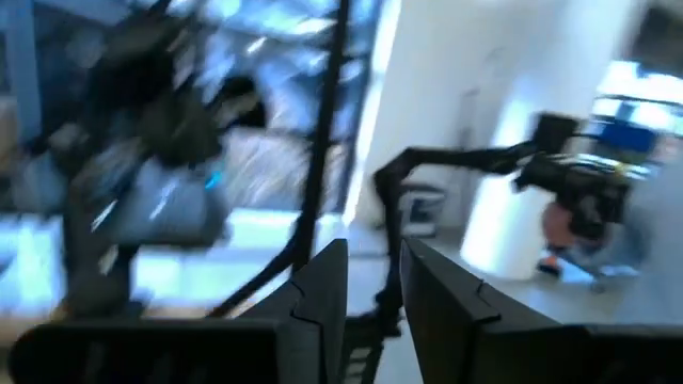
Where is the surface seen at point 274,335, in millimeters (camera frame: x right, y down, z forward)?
(-7, 14, 34)

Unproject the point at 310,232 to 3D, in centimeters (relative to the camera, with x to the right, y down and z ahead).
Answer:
(-6.5, 6.7, 65.1)

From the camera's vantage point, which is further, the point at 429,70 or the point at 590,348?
the point at 429,70

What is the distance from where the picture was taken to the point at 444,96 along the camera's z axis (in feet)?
9.510

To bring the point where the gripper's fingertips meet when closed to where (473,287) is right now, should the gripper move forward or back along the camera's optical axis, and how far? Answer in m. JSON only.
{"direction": "back", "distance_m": 0.038}

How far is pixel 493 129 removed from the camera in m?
3.058

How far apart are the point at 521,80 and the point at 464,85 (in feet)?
1.425

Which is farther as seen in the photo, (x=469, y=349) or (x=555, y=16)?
(x=555, y=16)

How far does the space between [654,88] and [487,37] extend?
59.23 inches

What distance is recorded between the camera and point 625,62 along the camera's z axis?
2.826 metres

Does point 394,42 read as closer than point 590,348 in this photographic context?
No

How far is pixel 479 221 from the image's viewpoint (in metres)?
2.913

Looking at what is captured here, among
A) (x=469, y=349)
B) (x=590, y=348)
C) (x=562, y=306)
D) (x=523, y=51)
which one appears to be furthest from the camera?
(x=523, y=51)

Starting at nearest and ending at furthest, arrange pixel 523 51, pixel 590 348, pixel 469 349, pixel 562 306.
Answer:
1. pixel 590 348
2. pixel 469 349
3. pixel 562 306
4. pixel 523 51

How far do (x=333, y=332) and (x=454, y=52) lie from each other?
3.099 metres

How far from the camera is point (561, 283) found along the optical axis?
2.847 metres

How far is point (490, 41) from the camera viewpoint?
9.180 feet

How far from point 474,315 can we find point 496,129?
325.4cm

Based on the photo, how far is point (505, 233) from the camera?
9.053ft

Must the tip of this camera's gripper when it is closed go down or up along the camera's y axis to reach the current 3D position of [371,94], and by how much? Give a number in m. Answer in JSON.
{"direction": "up", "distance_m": 0.853}

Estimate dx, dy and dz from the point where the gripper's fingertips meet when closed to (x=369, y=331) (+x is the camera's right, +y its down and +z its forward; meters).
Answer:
(0.047, 0.282, 0.662)

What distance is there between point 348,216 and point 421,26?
66.25 inches

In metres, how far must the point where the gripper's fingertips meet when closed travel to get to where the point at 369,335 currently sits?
0.722

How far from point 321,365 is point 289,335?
24 mm

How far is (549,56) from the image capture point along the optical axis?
267.5 cm

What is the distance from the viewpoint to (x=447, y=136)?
3.018 meters

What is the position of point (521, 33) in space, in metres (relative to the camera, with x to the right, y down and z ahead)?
(1.452, -1.337, 2.812)
